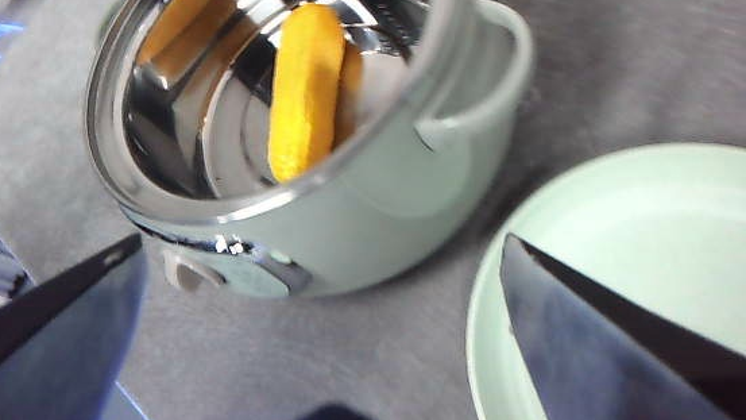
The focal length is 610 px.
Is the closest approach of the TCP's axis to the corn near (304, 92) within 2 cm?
no

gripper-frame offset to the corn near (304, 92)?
left: 1.2 cm, down: 3.9 cm and forward: 23.7 cm

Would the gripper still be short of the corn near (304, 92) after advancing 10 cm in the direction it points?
yes

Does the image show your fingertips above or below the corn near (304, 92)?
below

